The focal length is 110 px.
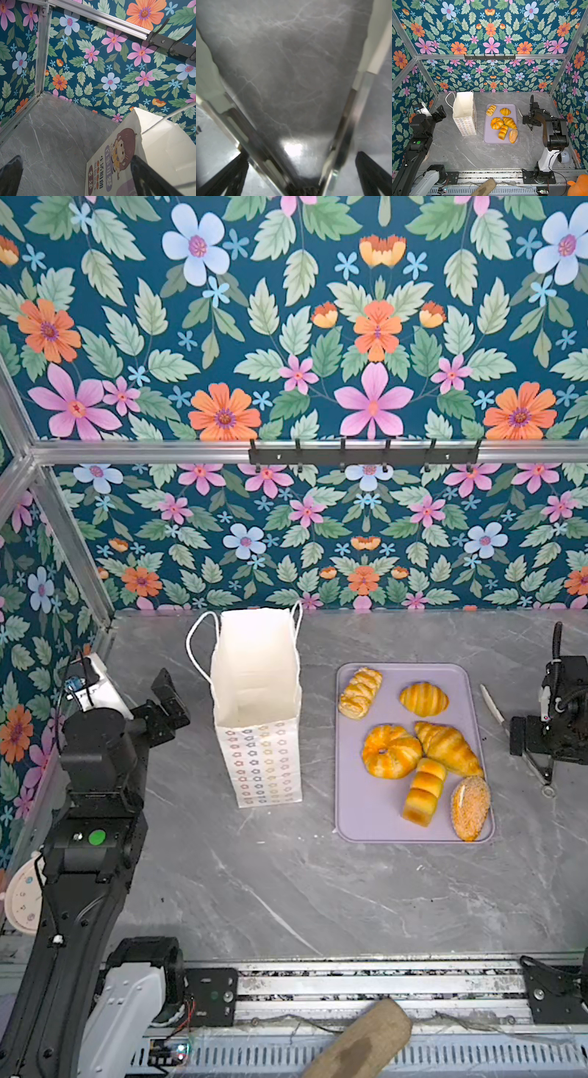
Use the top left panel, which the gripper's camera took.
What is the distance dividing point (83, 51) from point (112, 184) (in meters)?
0.46

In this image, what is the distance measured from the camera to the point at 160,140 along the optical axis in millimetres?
291

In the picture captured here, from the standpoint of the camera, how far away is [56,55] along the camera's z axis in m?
0.51

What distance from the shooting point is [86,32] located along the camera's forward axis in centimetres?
45.3

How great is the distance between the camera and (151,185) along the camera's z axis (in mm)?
75

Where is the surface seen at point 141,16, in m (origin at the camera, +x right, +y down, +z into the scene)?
(0.147, -0.266, 0.419)

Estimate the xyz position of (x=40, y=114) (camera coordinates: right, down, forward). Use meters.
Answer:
(-0.262, 0.071, 0.457)

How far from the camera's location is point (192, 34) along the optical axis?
1.452 ft

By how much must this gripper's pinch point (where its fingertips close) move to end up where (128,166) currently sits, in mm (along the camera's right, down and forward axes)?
(67, 56, 103)

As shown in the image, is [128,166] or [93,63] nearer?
[128,166]

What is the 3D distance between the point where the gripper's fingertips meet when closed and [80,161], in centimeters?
34.1

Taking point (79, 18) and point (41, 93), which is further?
point (41, 93)

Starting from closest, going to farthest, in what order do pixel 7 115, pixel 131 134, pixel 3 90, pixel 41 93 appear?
1. pixel 131 134
2. pixel 3 90
3. pixel 7 115
4. pixel 41 93

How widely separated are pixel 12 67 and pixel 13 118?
0.22 m

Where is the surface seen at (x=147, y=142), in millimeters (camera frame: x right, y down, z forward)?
(122, 105, 305)

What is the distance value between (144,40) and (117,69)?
13.9 cm

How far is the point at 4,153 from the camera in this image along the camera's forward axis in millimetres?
294

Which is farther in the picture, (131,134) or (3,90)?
(3,90)

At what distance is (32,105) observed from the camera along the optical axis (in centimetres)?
48.3

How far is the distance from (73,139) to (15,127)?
235mm

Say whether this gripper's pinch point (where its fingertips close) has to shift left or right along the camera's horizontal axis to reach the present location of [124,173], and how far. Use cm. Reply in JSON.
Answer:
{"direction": "right", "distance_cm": 6.2}

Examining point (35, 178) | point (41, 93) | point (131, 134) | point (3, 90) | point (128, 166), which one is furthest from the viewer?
point (41, 93)

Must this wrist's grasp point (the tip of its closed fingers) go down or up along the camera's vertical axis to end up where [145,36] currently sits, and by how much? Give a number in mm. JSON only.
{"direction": "up", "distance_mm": 254}

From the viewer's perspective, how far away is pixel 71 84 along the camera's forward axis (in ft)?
1.90

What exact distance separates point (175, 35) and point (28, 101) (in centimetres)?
68.5

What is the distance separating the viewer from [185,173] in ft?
0.75

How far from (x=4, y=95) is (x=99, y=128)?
1.414 feet
